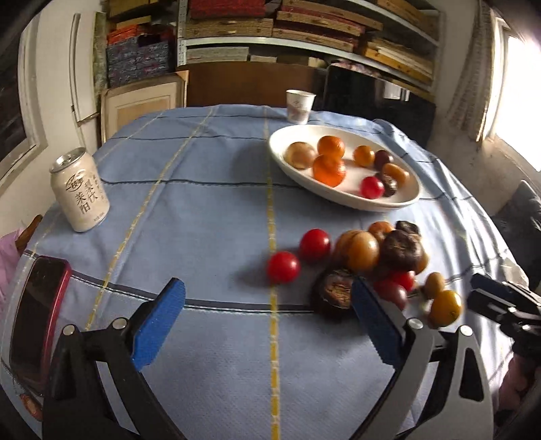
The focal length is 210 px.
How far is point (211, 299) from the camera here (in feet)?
0.512

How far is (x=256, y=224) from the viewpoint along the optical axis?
0.723 feet

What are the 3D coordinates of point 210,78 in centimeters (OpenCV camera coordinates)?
(-35.3, -89.7, 102.9)

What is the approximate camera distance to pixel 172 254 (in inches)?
7.20

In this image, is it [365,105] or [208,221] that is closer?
[208,221]

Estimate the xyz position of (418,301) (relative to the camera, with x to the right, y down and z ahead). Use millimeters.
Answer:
(155, 80, 161)

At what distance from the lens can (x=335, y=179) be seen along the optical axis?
9.71 inches

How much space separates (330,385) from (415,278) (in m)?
0.151

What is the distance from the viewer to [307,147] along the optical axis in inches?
10.86

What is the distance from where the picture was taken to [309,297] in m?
0.165

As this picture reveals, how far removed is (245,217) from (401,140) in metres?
0.578

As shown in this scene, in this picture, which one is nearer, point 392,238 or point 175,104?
point 392,238

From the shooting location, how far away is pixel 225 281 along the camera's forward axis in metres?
0.170

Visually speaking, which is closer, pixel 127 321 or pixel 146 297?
pixel 127 321

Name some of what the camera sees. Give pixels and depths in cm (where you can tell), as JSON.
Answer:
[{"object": "dark fruit", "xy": [333, 294], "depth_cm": 14.7}, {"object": "red phone", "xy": [37, 322]}, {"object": "white oval bowl", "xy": [342, 198], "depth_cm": 22.0}, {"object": "white drink can", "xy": [80, 190]}, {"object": "yellow-orange fruit", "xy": [445, 307]}, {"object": "paper cup", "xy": [299, 106], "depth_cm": 45.3}]

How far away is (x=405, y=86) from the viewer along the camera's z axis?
102.1cm

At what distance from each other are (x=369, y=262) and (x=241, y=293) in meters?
0.110

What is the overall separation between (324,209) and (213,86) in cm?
123.2
